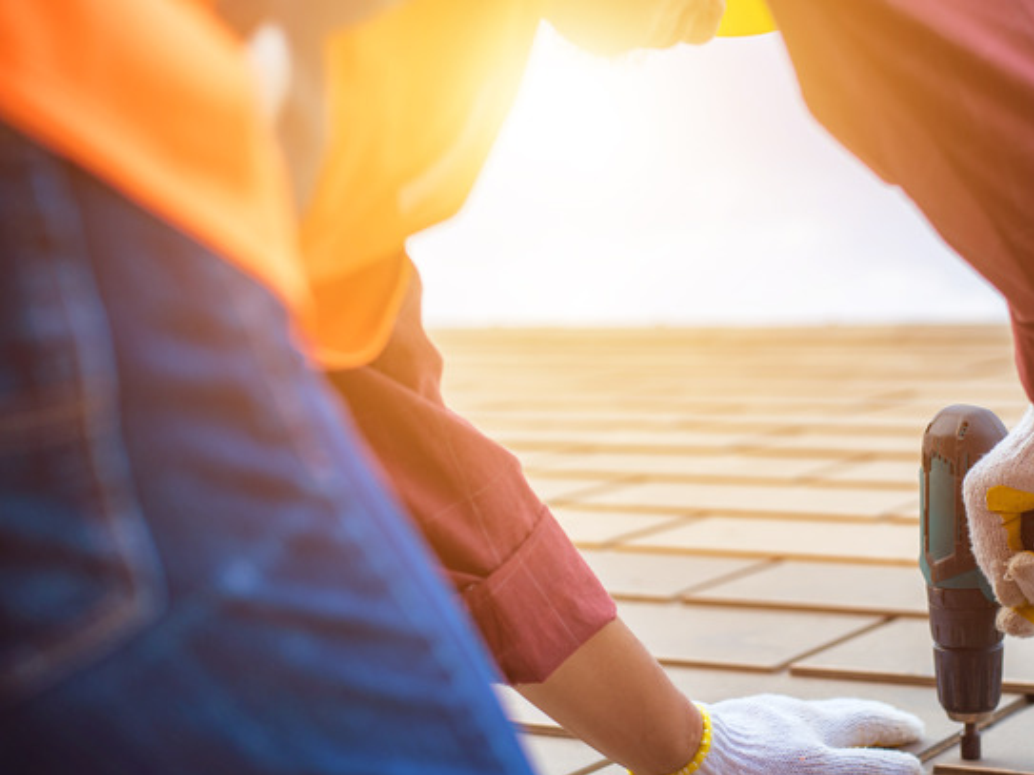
The estimated distance from the black drill housing at column 956, row 570 to the white work glove at column 791, row 753 is 158 millimeters.
The photo places the black drill housing at column 956, row 570 at a depth of 1484 millimeters.
Of the white work glove at column 791, row 753 and point column 153, row 701, the camera is farther from the white work glove at column 791, row 753.
The photo places point column 50, row 311 at a depth of 852 millimeters.
The camera is separated from point column 244, row 170 by 887 millimeters.
